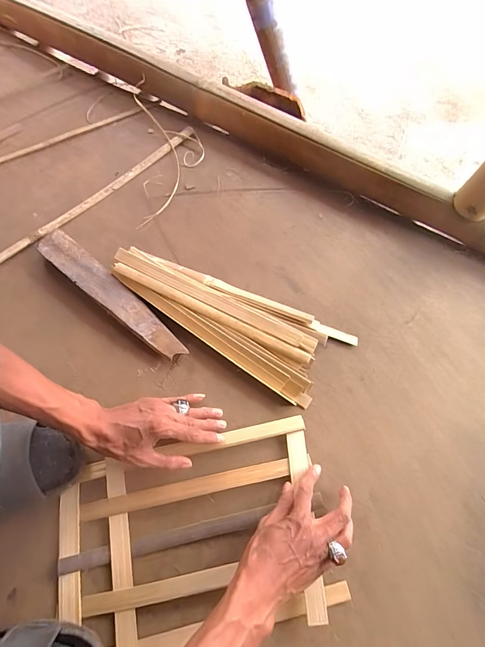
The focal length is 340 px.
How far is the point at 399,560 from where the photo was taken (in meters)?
0.43

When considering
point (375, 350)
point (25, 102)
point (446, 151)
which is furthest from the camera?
point (446, 151)

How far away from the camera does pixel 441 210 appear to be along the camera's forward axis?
60.9 cm

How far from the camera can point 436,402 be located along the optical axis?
0.52 metres

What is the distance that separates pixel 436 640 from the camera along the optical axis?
403mm

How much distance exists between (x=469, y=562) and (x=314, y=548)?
0.749ft

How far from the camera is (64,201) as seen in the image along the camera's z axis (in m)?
0.67

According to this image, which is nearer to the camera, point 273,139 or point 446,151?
point 273,139

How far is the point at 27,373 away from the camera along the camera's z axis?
0.37m

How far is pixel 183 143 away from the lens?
0.72 metres

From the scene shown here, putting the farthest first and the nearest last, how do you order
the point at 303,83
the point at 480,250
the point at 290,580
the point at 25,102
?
the point at 303,83
the point at 25,102
the point at 480,250
the point at 290,580

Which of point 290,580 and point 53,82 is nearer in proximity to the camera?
point 290,580

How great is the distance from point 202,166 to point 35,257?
1.206 feet

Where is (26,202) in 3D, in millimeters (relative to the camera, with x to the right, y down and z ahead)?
(-425, -238, 665)

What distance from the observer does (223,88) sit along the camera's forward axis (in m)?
0.71

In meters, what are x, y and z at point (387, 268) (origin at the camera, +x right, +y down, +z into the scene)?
(0.265, -0.100, 0.617)

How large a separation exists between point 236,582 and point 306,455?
0.605 feet

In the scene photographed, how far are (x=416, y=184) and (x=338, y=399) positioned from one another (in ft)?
1.37

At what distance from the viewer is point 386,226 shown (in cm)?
65.3

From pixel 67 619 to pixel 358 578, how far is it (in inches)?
13.94

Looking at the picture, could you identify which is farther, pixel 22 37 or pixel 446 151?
pixel 446 151

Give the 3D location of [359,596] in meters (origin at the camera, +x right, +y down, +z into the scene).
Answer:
(0.144, 0.336, 0.416)

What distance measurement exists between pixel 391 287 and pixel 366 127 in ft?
2.54
